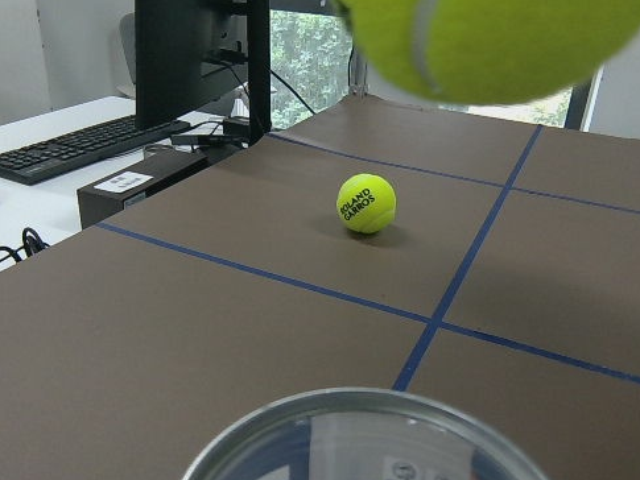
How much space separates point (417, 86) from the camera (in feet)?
0.543

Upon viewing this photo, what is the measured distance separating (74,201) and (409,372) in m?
0.721

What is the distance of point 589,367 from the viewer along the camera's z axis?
1.689 feet

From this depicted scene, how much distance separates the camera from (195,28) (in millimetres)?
999

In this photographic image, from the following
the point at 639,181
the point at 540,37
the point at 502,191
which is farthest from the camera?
the point at 639,181

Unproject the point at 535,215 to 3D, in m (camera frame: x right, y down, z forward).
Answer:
(0.279, -0.032, 0.799)

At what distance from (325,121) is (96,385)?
0.775 m

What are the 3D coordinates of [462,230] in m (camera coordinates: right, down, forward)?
(0.173, -0.012, 0.747)

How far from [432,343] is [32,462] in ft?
1.045

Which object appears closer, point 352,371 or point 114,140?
point 352,371

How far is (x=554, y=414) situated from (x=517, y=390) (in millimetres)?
33

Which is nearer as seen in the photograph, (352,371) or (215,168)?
(352,371)

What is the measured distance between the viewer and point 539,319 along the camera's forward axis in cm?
57.3

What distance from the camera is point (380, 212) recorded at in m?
0.692

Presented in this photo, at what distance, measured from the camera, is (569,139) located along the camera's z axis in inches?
44.40

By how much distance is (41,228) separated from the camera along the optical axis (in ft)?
2.966

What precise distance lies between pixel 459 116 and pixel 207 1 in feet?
1.741

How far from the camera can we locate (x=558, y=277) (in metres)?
0.650

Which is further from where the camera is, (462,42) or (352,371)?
(352,371)

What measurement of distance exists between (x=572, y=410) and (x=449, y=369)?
0.095m

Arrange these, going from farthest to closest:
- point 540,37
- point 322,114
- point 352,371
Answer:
point 322,114 → point 352,371 → point 540,37

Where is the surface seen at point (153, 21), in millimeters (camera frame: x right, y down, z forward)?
(-236, -310, 874)

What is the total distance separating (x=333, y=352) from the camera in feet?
1.666
